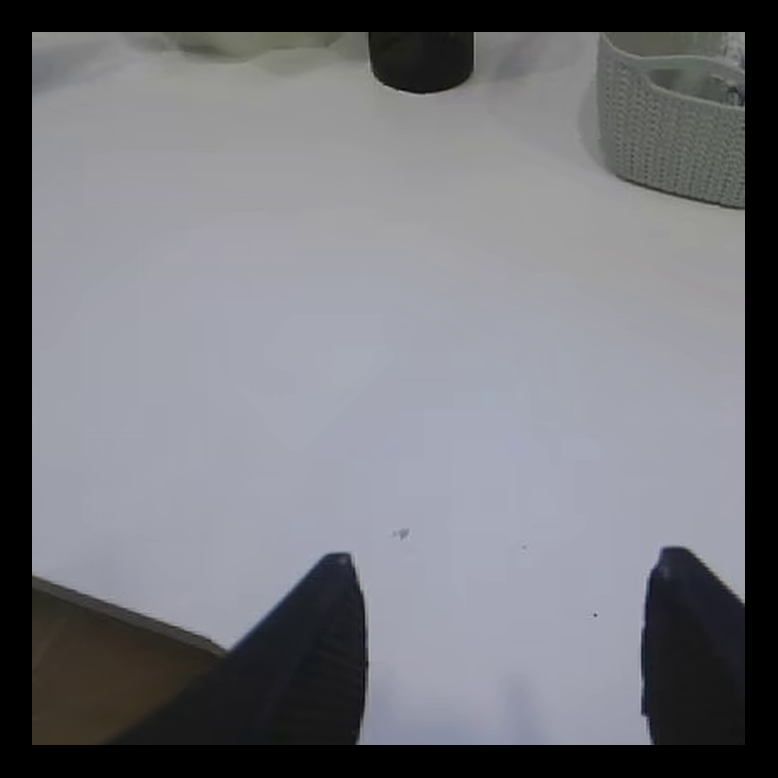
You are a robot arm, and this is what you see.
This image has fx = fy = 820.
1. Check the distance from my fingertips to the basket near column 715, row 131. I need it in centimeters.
The basket near column 715, row 131 sits 44 centimetres from the gripper's fingertips.
